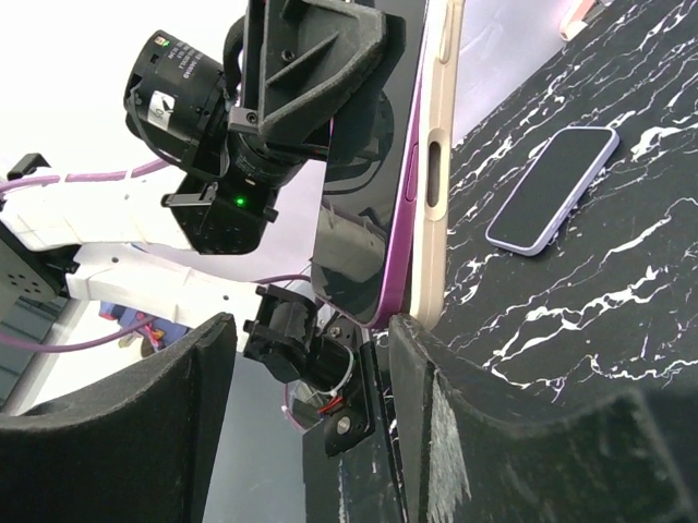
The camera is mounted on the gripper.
1. Find a phone. Give the pixel, then the depth in m. If something is missing from the image, reply "absent".
(368, 218), 0.161 m
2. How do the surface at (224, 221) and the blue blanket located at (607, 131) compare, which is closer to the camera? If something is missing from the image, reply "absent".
absent
